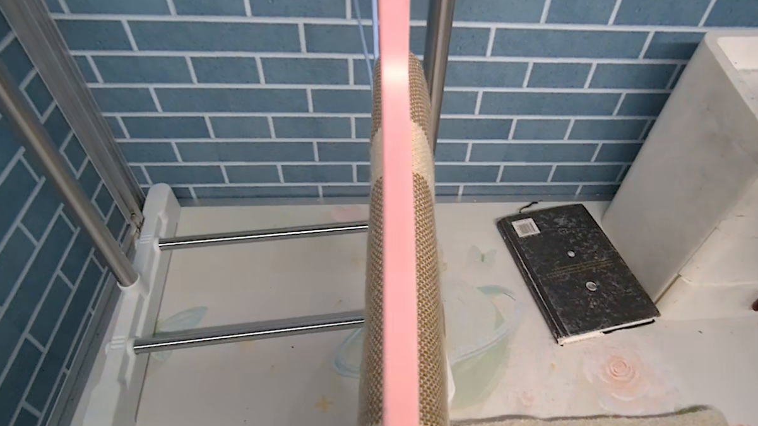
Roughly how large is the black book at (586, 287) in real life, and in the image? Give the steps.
Real span ≈ 20.8 cm
Opposite edges: (546, 209), (609, 331)
Span in the image = sqrt((609 - 546)^2 + (331 - 209)^2) = 137 px
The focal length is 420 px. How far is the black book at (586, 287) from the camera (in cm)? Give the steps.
Distance from the camera = focal length * real span / span in the image = 420 * 20.8 / 137 = 63.8 cm
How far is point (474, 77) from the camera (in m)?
0.614
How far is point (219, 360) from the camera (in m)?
0.529
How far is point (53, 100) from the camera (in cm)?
54.7
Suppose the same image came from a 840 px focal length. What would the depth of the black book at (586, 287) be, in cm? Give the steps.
Distance from the camera = focal length * real span / span in the image = 840 * 20.8 / 137 = 127.5 cm
